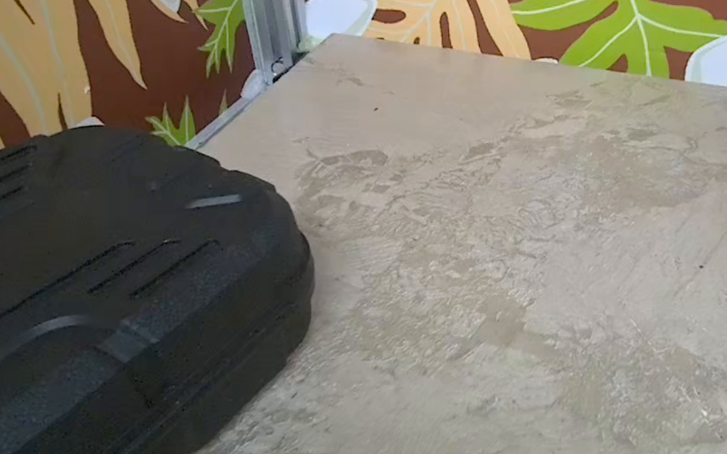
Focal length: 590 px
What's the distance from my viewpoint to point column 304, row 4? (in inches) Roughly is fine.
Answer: ~22 inches.
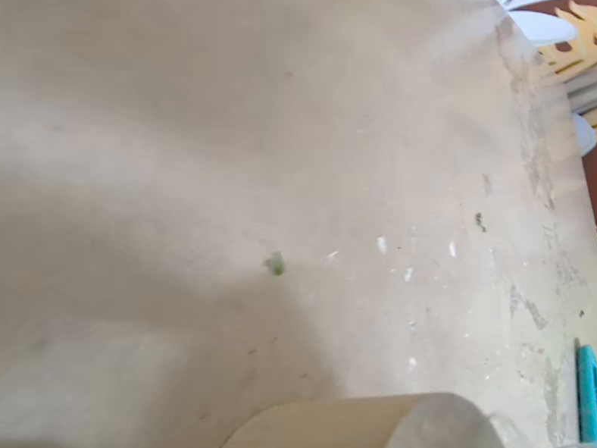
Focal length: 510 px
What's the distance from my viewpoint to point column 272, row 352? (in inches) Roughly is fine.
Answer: ~6 inches.
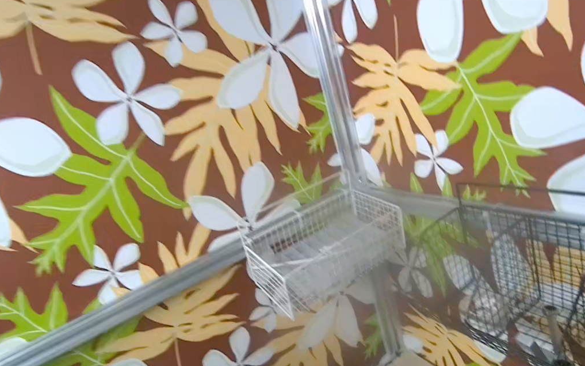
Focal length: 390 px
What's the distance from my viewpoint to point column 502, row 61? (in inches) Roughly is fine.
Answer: ~19 inches.
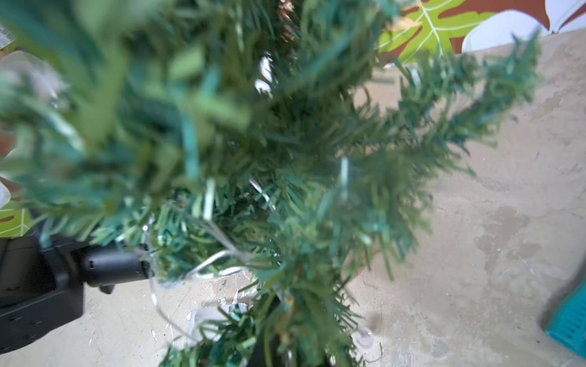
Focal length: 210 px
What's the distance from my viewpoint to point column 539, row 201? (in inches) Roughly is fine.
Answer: ~9 inches.
